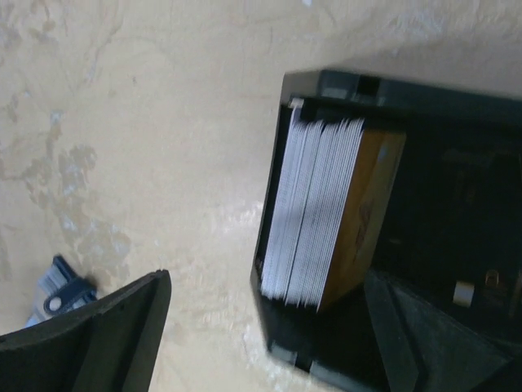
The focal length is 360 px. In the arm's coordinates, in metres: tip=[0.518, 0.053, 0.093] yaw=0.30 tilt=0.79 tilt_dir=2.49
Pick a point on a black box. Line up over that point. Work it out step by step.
Black box: at (443, 106)
Where the gripper would land: (289, 250)
Error right in the image ≈ 0.061 m
Error up in the image ≈ 0.063 m
Image right, in the arm's axes = (cos(yaw), sin(yaw)) = (cos(0.30), sin(0.30)) = (0.955, 0.296)
Image up, in the arm's axes = (-sin(yaw), cos(yaw)) = (-0.296, 0.955)
Move = error right × image right + error up × image up = 0.061 × (0.955, 0.296) + 0.063 × (-0.296, 0.955) = (0.040, 0.078) m
New position = tip + move = (0.518, 0.053) + (0.040, 0.078) = (0.558, 0.131) m
Length of the move = √(0.040² + 0.078²) = 0.088 m
Lined up to begin with (within 0.02 m)? 0.088 ≥ 0.02, so no
